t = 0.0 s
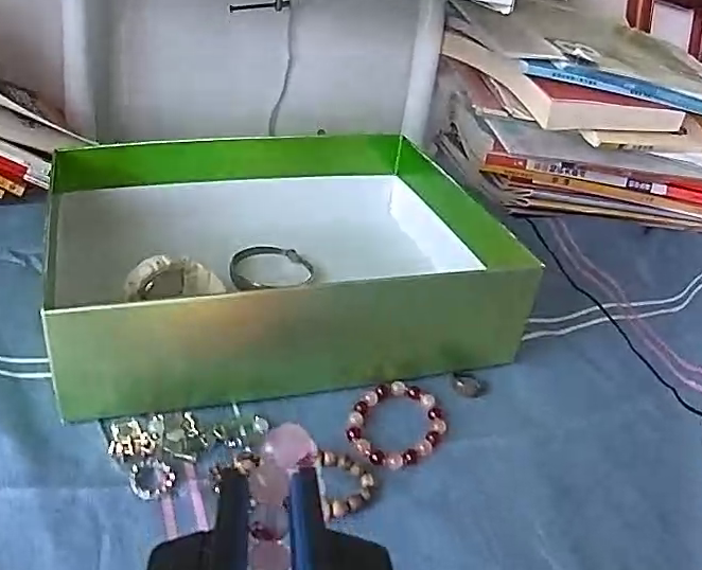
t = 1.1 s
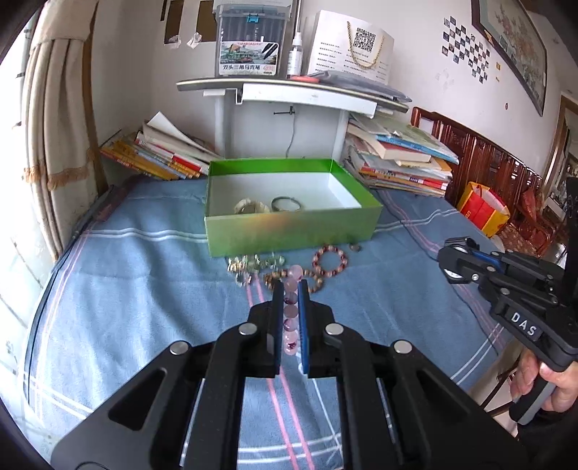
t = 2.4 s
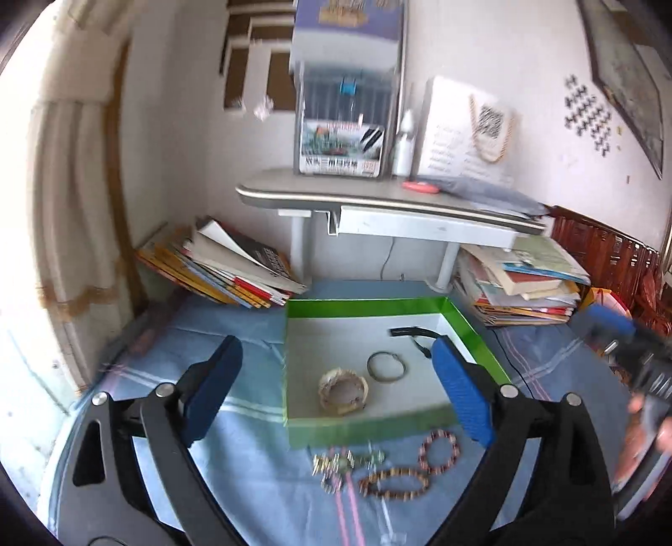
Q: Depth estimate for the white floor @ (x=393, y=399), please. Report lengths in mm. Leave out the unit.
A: 313
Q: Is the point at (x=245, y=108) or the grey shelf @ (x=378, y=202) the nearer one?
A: grey shelf @ (x=378, y=202)
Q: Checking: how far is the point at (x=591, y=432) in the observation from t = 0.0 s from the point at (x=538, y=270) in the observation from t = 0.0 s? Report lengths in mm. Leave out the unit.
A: 101
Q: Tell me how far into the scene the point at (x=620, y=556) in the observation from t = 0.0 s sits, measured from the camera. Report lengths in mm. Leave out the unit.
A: 289
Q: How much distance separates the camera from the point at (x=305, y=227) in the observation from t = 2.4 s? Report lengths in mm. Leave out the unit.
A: 495
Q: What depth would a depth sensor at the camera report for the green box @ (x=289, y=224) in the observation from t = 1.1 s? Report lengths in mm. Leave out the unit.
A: 310
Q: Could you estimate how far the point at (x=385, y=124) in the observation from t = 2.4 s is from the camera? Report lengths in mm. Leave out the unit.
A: 346
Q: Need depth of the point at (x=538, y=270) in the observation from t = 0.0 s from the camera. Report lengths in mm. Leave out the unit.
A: 369
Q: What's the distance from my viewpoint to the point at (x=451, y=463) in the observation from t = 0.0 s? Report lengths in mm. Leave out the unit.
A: 331
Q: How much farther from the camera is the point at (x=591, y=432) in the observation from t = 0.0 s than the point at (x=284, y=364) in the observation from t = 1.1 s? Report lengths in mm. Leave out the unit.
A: 161
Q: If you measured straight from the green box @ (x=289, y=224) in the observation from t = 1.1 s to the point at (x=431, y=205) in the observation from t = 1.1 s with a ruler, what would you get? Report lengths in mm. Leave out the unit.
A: 447
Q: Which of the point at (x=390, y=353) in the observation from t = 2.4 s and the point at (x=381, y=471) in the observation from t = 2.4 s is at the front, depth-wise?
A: point at (x=381, y=471) in the observation from t = 2.4 s
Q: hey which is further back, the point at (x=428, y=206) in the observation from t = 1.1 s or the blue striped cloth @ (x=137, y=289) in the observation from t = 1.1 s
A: point at (x=428, y=206) in the observation from t = 1.1 s
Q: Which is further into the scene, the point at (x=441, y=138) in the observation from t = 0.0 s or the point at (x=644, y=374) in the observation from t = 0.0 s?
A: point at (x=441, y=138) in the observation from t = 0.0 s
